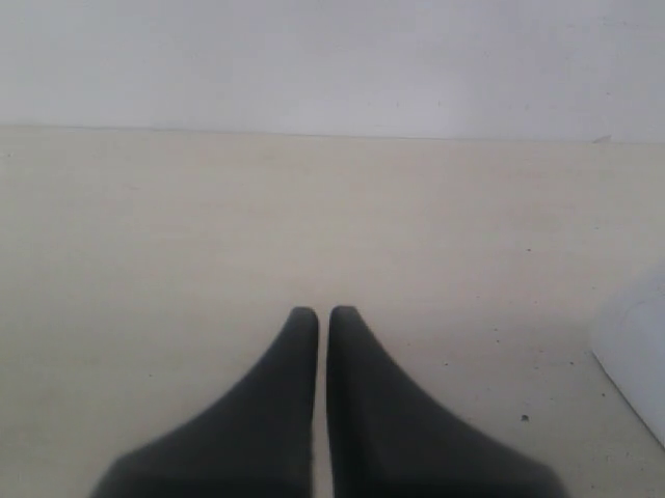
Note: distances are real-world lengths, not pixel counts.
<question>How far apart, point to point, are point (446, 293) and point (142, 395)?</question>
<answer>24.5cm.</answer>
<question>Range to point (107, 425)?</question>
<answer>31.4cm.</answer>
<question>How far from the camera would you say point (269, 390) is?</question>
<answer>7.8cm.</answer>
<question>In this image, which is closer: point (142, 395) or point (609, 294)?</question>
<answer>Point (142, 395).</answer>
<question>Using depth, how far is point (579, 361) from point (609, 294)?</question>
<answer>9.6cm.</answer>
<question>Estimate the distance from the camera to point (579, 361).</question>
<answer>37.0cm.</answer>
